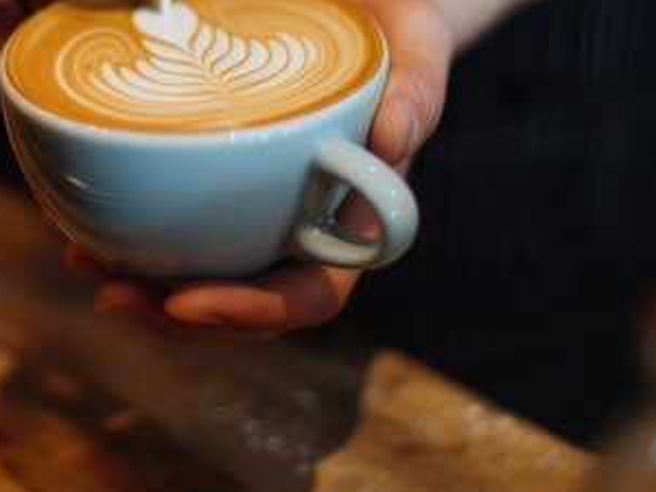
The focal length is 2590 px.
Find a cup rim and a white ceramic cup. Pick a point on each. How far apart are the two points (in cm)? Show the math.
Cup rim: pixel (191, 136), depth ~ 71.9 cm
White ceramic cup: pixel (213, 191), depth ~ 72.3 cm
Offset across the image ~ 1.7 cm
Depth offset = 72.3 - 71.9 = 0.4 cm
Distance = sqrt(offset across the image**2 + depth offset**2) = sqrt(1.7**2 + 0.4**2) = 1.7 cm
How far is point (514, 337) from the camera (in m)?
1.046
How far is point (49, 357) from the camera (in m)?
0.868
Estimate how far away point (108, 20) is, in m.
0.806
